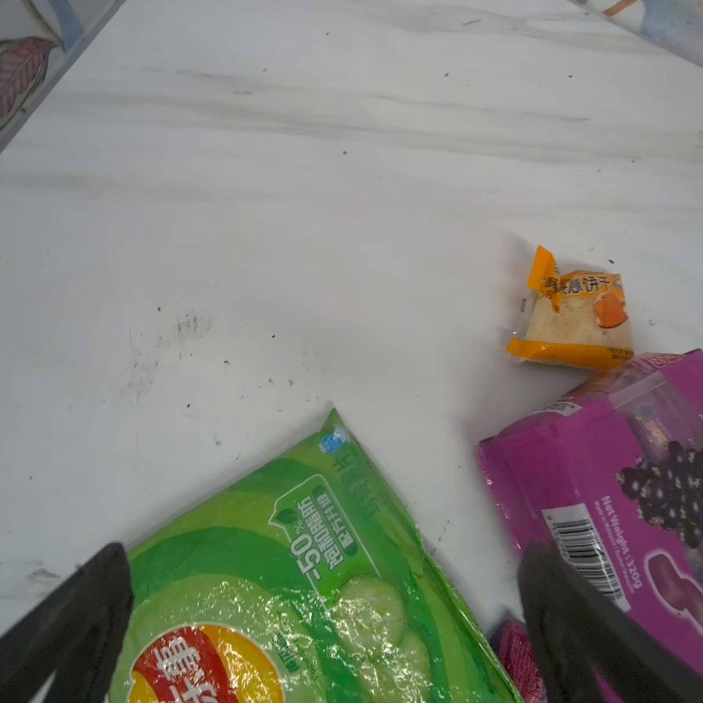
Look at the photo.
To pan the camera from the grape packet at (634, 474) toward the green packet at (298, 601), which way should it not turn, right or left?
Right
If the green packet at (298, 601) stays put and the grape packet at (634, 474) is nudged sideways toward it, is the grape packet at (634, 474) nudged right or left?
Left
